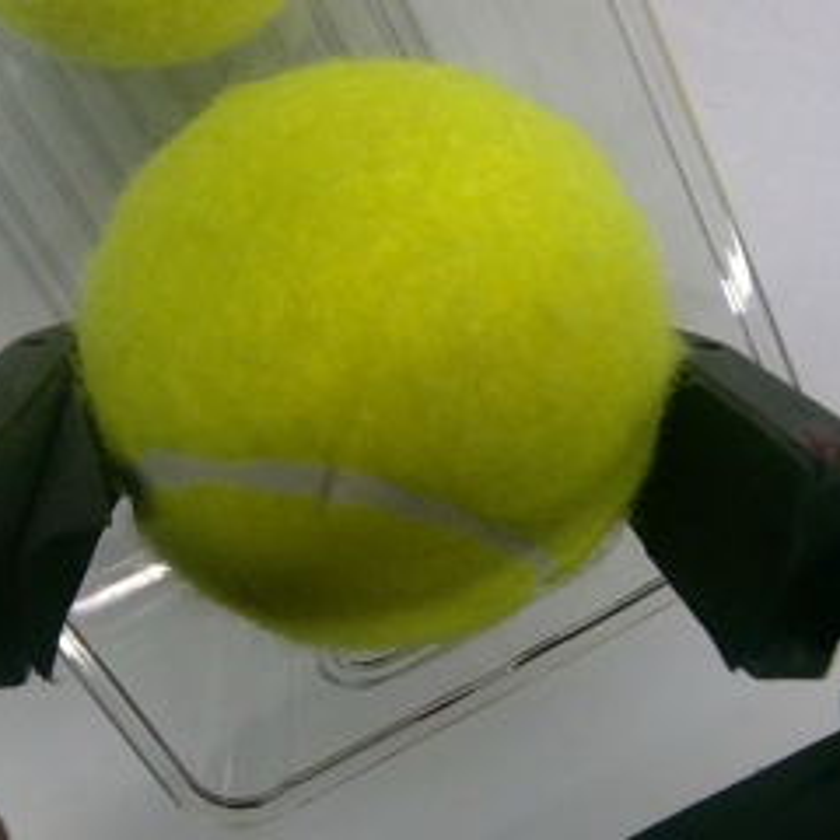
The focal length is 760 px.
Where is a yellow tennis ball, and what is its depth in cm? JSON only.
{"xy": [379, 351], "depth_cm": 5.8}
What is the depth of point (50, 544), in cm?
8.2
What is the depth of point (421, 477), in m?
0.062
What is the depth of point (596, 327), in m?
0.064
